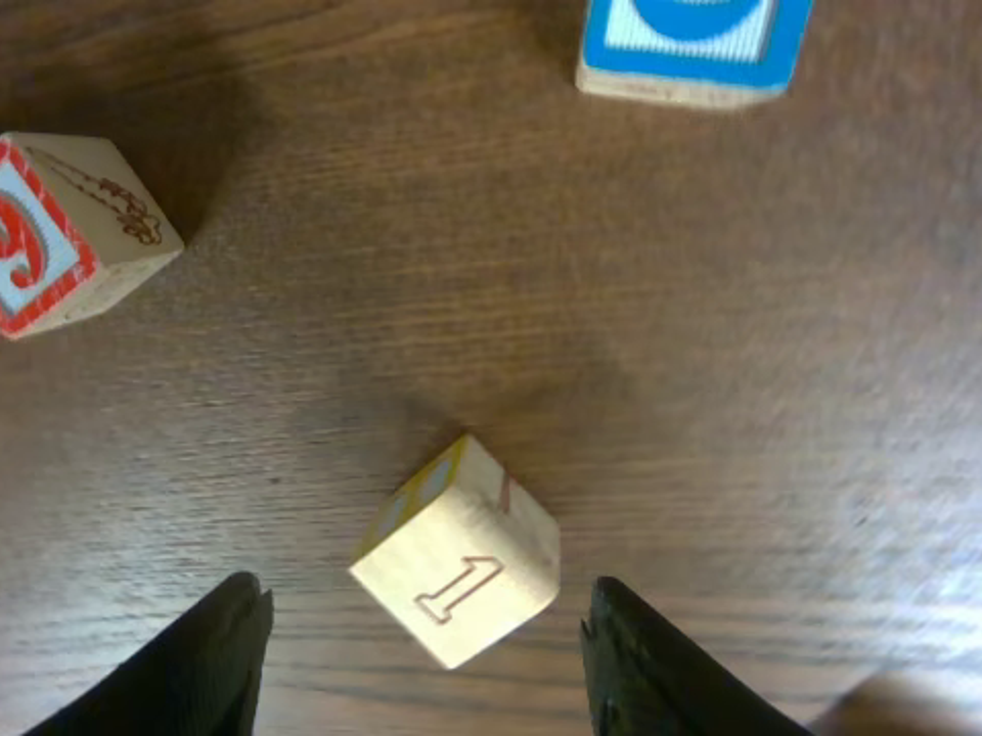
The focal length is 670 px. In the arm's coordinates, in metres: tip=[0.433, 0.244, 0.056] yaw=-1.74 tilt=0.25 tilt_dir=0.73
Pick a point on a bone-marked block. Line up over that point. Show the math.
Bone-marked block: pixel (457, 559)
Where the gripper would land: (456, 503)
Error right in the image ~ 0.001 m
Error up in the image ~ -0.012 m
Image right, in the arm's axes = (cos(yaw), sin(yaw)) = (cos(-1.74), sin(-1.74)) = (-0.168, -0.986)
Image up, in the arm's axes = (-sin(yaw), cos(yaw)) = (0.986, -0.168)
Move = error right * image right + error up * image up = 0.001 * (-0.168, -0.986) + (-0.012) * (0.986, -0.168) = (-0.012, 0.001) m
Target = tip + move = (0.433, 0.244) + (-0.012, 0.001) = (0.421, 0.245) m
Length of the move = sqrt((-0.012)**2 + 0.001**2) = 0.012 m
Lined up already (within 0.02 m)? 0.012 < 0.02, so yes
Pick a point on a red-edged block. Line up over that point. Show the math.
Red-edged block: pixel (15, 252)
Where the gripper would land: (456, 503)
Error right in the image ~ -0.087 m
Error up in the image ~ 0.045 m
Image right, in the arm's axes = (cos(yaw), sin(yaw)) = (cos(-1.74), sin(-1.74)) = (-0.168, -0.986)
Image up, in the arm's axes = (-sin(yaw), cos(yaw)) = (0.986, -0.168)
Move = error right * image right + error up * image up = -0.087 * (-0.168, -0.986) + 0.045 * (0.986, -0.168) = (0.059, 0.078) m
Target = tip + move = (0.433, 0.244) + (0.059, 0.078) = (0.492, 0.322) m
Length of the move = sqrt(0.059**2 + 0.078**2) = 0.098 m
Lined up already (within 0.02 m)? 0.098 >= 0.02, so no
